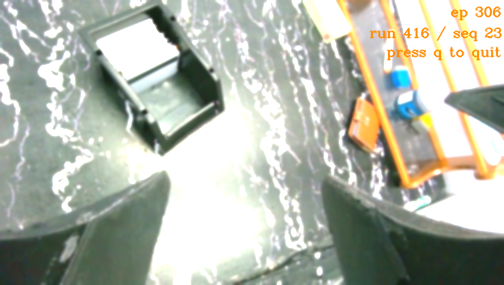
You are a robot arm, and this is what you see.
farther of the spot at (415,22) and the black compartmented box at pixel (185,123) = spot at (415,22)
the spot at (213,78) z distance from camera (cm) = 37
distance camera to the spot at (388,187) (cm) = 60
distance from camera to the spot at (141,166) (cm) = 38
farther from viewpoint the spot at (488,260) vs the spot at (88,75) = spot at (88,75)
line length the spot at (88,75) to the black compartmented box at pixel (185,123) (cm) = 16
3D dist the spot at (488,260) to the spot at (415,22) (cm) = 89
